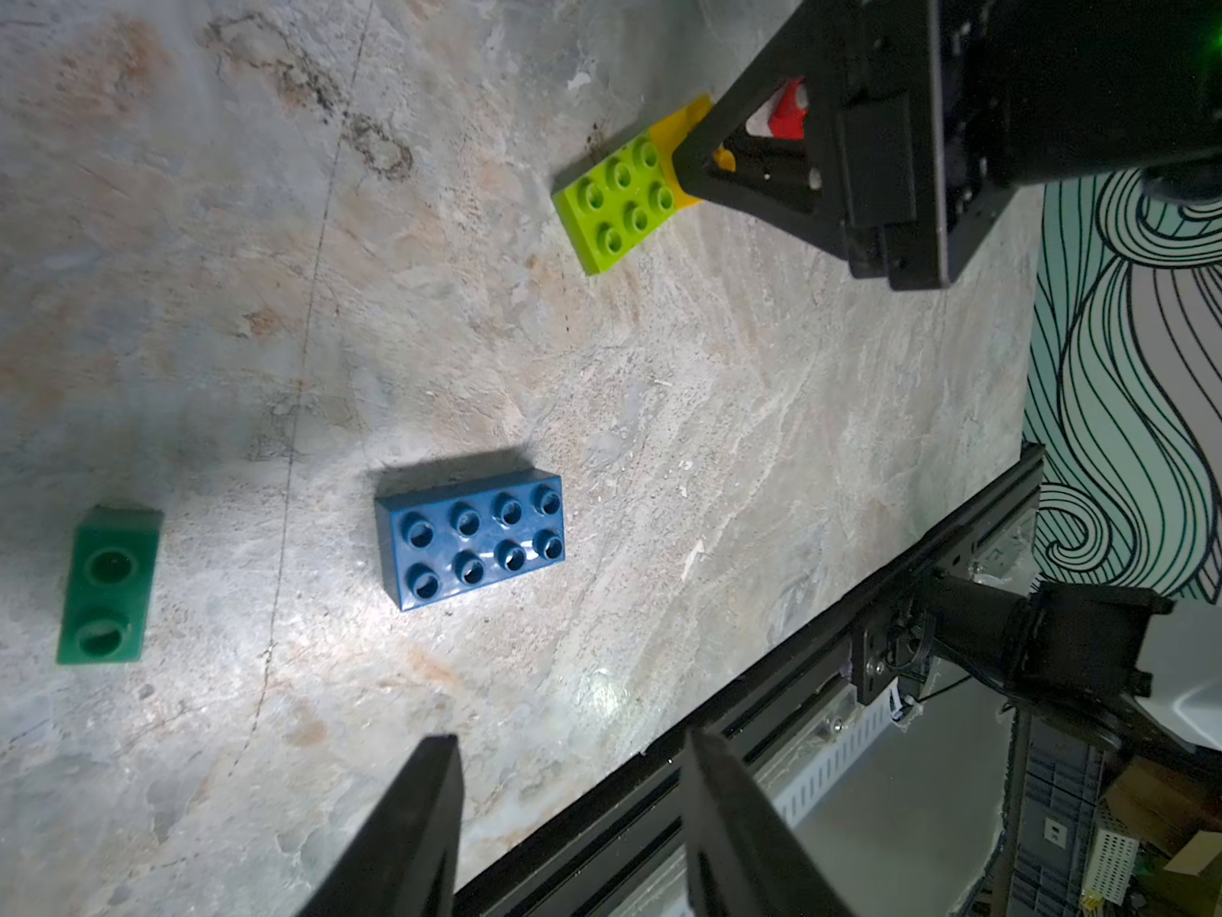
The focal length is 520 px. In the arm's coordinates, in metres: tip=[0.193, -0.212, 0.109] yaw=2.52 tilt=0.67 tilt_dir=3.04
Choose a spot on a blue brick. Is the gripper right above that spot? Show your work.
Blue brick: pixel (463, 536)
Where the gripper would land: (423, 604)
Gap right in the picture ≈ 0.014 m
Gap up in the picture ≈ 0.019 m
Picture right, in the arm's axes = (cos(yaw), sin(yaw)) = (cos(2.52), sin(2.52)) = (-0.813, 0.582)
Picture up, in the arm's axes = (-sin(yaw), cos(yaw)) = (-0.582, -0.813)
Move = gap right · picture right + gap up · picture up = 0.014 · (-0.813, 0.582) + 0.019 · (-0.582, -0.813) = (-0.022, -0.007) m
Target = tip + move = (0.193, -0.212) + (-0.022, -0.007) = (0.171, -0.219) m
Distance to move = √((-0.022)² + (-0.007)²) = 0.023 m
Lined up (within 0.02 m)? 0.023 ≥ 0.02, so no
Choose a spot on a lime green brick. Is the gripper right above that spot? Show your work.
Lime green brick: pixel (615, 205)
Where the gripper would land: (423, 604)
Gap right in the picture ≈ 0.084 m
Gap up in the picture ≈ 0.127 m
Picture right, in the arm's axes = (cos(yaw), sin(yaw)) = (cos(2.52), sin(2.52)) = (-0.813, 0.582)
Picture up, in the arm's axes = (-sin(yaw), cos(yaw)) = (-0.582, -0.813)
Move = gap right · picture right + gap up · picture up = 0.084 · (-0.813, 0.582) + 0.127 · (-0.582, -0.813) = (-0.142, -0.054) m
Target = tip + move = (0.193, -0.212) + (-0.142, -0.054) = (0.051, -0.266) m
Distance to move = √((-0.142)² + (-0.054)²) = 0.152 m
Lined up (within 0.02 m)? 0.152 ≥ 0.02, so no
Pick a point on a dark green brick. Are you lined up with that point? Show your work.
Dark green brick: pixel (117, 539)
Where the gripper would land: (423, 604)
Gap right in the picture ≈ -0.071 m
Gap up in the picture ≈ 0.032 m
Picture right, in the arm's axes = (cos(yaw), sin(yaw)) = (cos(2.52), sin(2.52)) = (-0.813, 0.582)
Picture up, in the arm's axes = (-sin(yaw), cos(yaw)) = (-0.582, -0.813)
Move = gap right · picture right + gap up · picture up = -0.071 · (-0.813, 0.582) + 0.032 · (-0.582, -0.813) = (0.039, -0.067) m
Target = tip + move = (0.193, -0.212) + (0.039, -0.067) = (0.232, -0.279) m
Distance to move = √(0.039² + (-0.067)²) = 0.078 m
Lined up (within 0.02 m)? 0.078 ≥ 0.02, so no
